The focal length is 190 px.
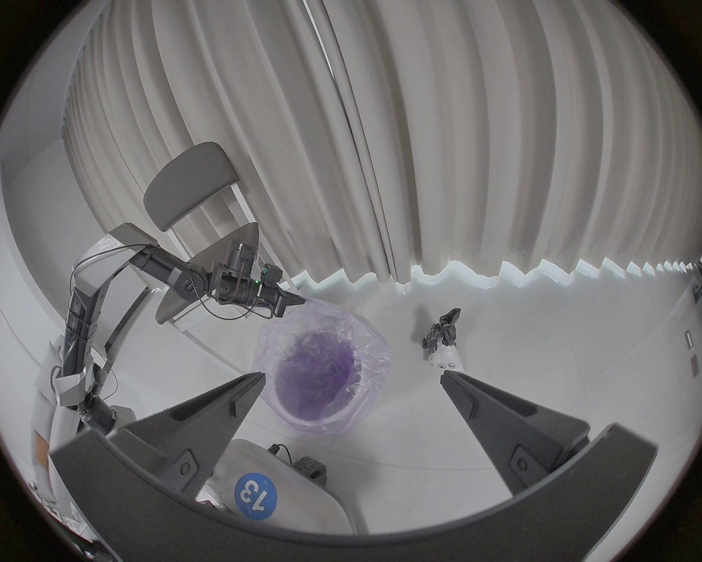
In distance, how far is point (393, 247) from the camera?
678 mm

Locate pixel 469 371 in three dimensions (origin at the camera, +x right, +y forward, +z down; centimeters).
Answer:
(36.5, 48.7, 27.2)

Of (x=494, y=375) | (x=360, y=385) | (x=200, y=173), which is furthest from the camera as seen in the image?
(x=200, y=173)

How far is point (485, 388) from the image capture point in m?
0.062

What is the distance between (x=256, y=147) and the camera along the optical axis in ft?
1.742

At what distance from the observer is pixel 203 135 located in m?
0.510

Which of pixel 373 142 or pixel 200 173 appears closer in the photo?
pixel 373 142

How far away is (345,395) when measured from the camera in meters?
0.341

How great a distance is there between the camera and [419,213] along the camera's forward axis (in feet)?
2.008

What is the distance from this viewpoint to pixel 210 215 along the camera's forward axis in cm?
78.1

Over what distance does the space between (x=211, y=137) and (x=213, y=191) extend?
24.4cm

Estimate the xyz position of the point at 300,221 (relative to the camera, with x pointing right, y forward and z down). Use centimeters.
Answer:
(-20.9, 75.8, -25.0)

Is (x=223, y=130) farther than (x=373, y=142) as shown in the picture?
Yes

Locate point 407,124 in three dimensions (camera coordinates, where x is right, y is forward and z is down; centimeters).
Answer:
(16.2, 42.7, -44.2)

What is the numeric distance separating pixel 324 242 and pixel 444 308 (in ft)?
1.927

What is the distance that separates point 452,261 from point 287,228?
28.60 inches

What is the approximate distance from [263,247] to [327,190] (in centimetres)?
42.1

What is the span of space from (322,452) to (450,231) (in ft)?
2.819

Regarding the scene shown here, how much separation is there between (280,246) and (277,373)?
2.203 feet

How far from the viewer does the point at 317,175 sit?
56.8 cm

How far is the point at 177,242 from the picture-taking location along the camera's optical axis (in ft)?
1.998

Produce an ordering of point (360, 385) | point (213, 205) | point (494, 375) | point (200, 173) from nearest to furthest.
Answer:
point (360, 385)
point (494, 375)
point (200, 173)
point (213, 205)

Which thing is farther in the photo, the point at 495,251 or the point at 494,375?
the point at 495,251
